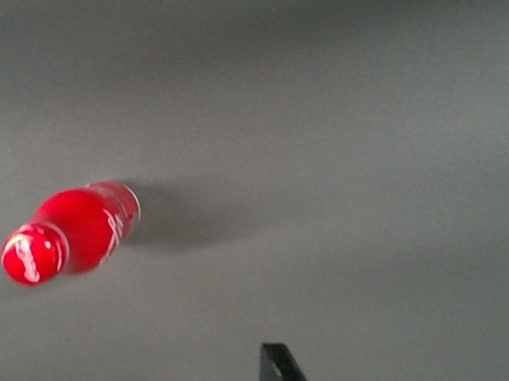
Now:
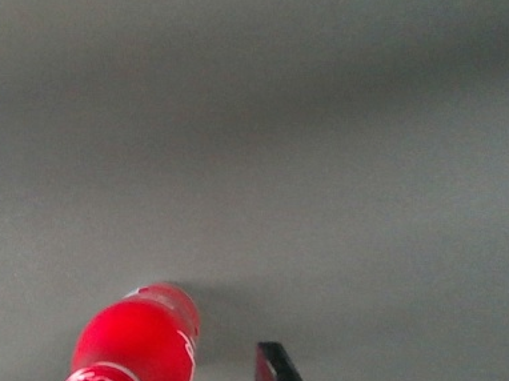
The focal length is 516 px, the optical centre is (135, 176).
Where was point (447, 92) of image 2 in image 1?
[347, 31]
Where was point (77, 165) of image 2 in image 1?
[46, 86]
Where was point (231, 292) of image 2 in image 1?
[165, 189]
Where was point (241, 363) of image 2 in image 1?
[171, 242]
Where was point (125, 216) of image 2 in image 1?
[84, 128]
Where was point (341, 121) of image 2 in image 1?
[260, 54]
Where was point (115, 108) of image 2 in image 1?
[77, 39]
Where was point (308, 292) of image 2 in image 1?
[225, 190]
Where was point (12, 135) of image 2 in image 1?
out of view
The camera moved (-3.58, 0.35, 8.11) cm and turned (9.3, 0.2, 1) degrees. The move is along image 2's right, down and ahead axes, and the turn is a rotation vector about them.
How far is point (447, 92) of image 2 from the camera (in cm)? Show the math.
In image 1: (347, 31)
Lens distortion: small
Without the rotation = (347, 31) rotated by (-9.3, -0.2, -1) degrees = (336, 115)
Parallax in x = 336 - 447 = -111 px
Pixels from centre = 336 - 135 = 201 px
Depth = (focal length · move right - pixels from centre · move ahead) / parallax = (516 · (-3.58) - 201 · 8.11) / (-111) = (-1847.28 - 1630.11) / (-111) = -3477.39 / (-111) = 31.3 cm
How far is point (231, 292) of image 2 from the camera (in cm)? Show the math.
In image 1: (165, 189)
Lens distortion: small
Without the rotation = (165, 189) rotated by (-9.3, -0.2, -1) degrees = (165, 273)
Parallax in x = 165 - 231 = -66 px
Pixels from centre = 165 - 135 = 30 px
Depth = (focal length · move right - pixels from centre · move ahead) / parallax = (516 · (-3.58) - 30 · 8.11) / (-66) = (-1847.28 - 243.3) / (-66) = -2090.58 / (-66) = 31.7 cm
